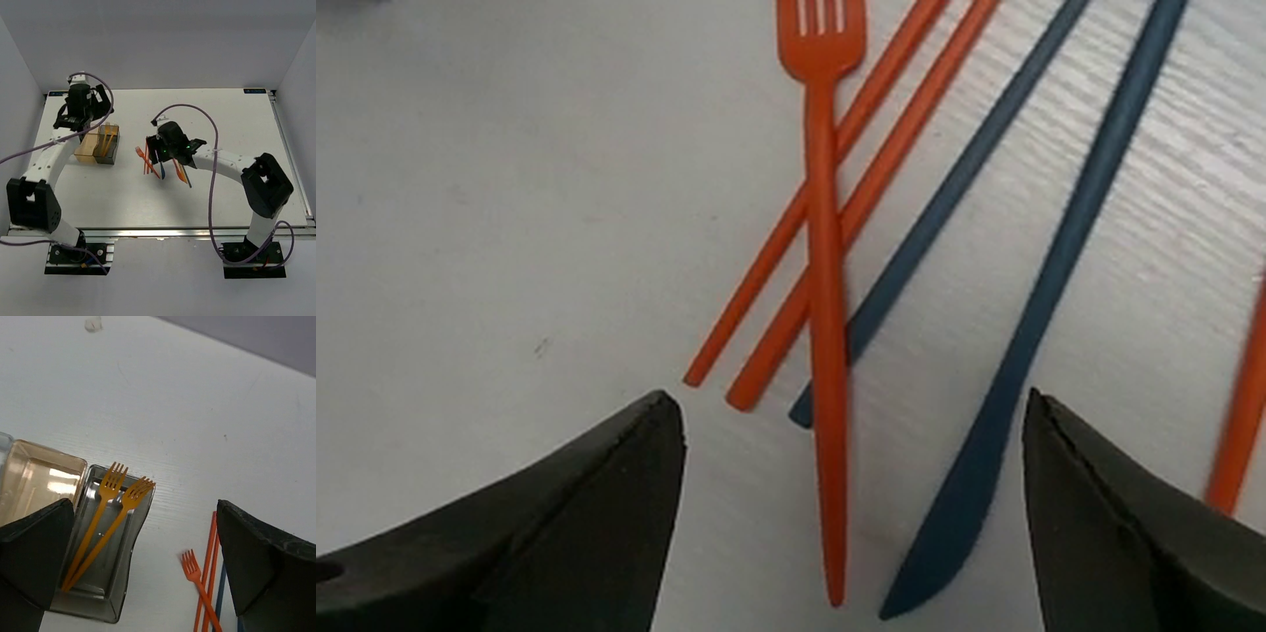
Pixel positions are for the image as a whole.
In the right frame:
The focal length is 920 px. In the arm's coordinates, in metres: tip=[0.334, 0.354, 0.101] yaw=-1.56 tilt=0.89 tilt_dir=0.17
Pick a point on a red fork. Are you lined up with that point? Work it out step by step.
Red fork: pixel (822, 210)
Where the gripper would land, going straight down: (925, 376)
Gap right in the image ≈ -0.025 m
Gap up in the image ≈ 0.041 m
Image right, in the arm's axes = (cos(yaw), sin(yaw)) = (cos(-1.56), sin(-1.56)) = (0.011, -1.000)
Image up, in the arm's axes = (-sin(yaw), cos(yaw)) = (1.000, 0.011)
Move = gap right * image right + gap up * image up = -0.025 * (0.011, -1.000) + 0.041 * (1.000, 0.011) = (0.041, 0.025) m
Goal = tip + move = (0.334, 0.354) + (0.041, 0.025) = (0.375, 0.379) m
Distance to move = sqrt(0.041^2 + 0.025^2) = 0.048 m
Lined up (within 0.02 m)? 0.048 >= 0.02, so no
